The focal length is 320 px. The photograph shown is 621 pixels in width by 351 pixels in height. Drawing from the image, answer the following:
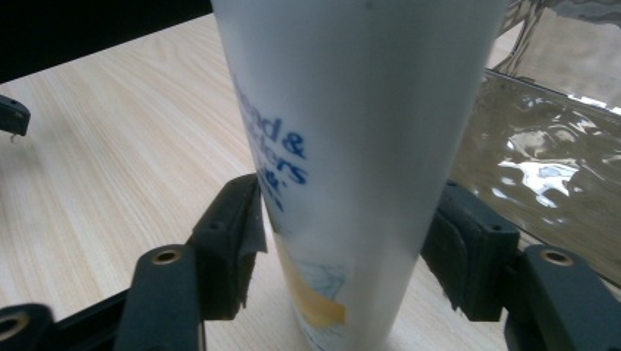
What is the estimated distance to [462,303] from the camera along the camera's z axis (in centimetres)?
7.6

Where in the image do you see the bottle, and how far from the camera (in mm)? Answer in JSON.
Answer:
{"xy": [359, 146], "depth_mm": 43}

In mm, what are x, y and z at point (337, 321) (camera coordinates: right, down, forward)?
(7, 36, 79)

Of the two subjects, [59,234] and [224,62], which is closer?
[59,234]

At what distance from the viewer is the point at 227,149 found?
0.225 m

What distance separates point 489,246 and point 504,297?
12mm

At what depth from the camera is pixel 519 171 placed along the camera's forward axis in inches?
5.67

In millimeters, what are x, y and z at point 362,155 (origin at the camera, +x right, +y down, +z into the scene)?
(7, -3, 44)

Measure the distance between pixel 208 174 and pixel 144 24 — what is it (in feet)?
1.171

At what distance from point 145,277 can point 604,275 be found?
0.186 meters

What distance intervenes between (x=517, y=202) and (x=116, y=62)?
1.227 feet

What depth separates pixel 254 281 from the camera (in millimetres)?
158

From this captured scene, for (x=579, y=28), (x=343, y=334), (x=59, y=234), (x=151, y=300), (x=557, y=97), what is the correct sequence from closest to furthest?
(x=151, y=300), (x=343, y=334), (x=557, y=97), (x=59, y=234), (x=579, y=28)

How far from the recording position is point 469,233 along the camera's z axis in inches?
2.84

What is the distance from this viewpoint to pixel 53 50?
0.384 meters

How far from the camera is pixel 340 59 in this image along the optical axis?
35 mm

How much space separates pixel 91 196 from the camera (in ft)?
0.666

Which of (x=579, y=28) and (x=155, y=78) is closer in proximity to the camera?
(x=579, y=28)
